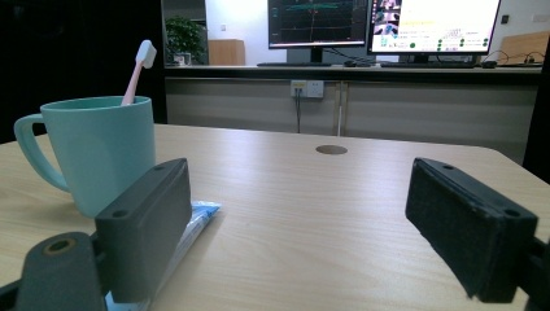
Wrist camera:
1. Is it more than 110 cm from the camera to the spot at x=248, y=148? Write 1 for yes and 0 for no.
0
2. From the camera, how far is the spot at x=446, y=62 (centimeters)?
approximately 143.0 cm
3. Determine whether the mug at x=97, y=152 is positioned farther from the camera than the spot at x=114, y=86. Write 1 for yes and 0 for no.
0
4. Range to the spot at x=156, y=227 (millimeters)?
approximately 72 mm
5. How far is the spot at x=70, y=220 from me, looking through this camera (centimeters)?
approximately 25.1 cm
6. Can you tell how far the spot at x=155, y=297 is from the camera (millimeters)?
approximately 171 mm
